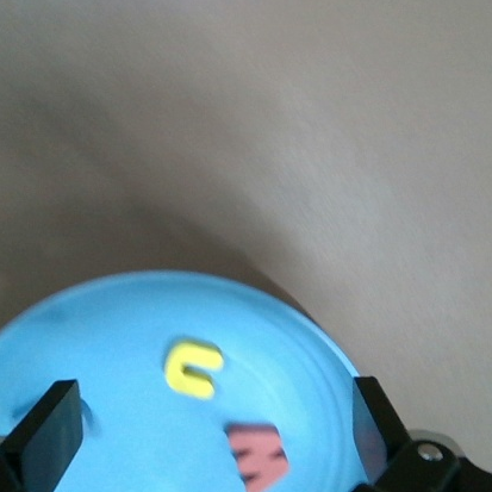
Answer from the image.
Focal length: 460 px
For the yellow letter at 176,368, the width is 2.2 cm.
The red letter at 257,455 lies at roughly 22.2 cm from the camera.
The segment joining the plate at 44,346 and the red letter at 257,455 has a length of 11.3 cm.
